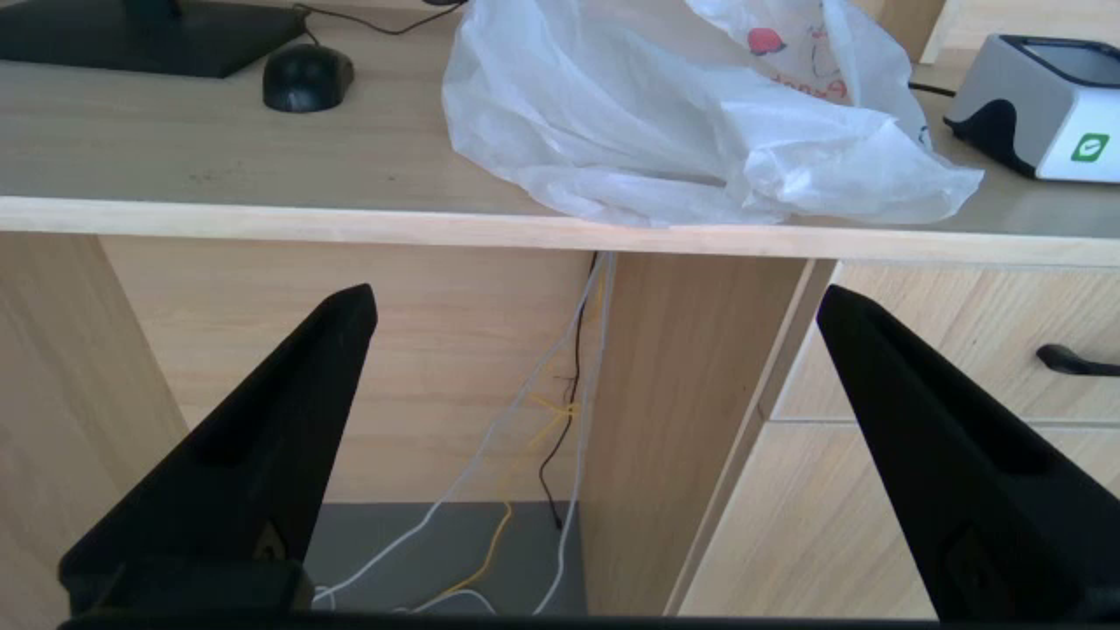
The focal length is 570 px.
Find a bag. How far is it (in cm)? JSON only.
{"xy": [683, 97], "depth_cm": 22.9}
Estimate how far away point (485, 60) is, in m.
0.30
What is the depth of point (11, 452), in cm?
68.4
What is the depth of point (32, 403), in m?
0.70
